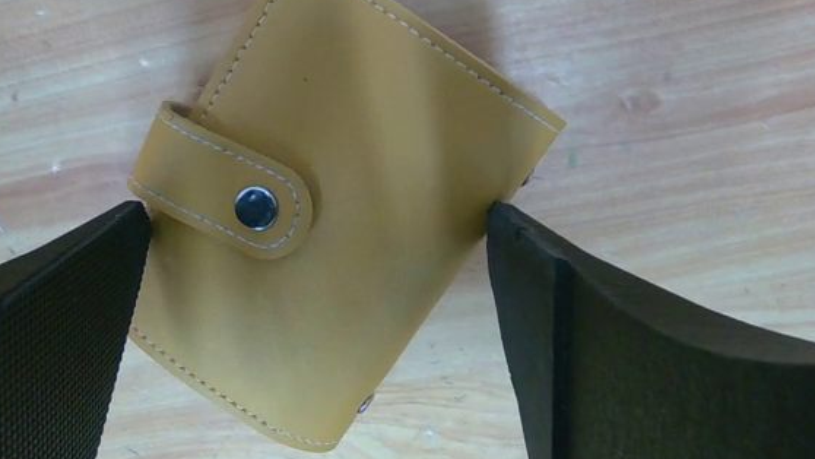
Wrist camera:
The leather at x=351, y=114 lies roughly one inch from the fingertips.
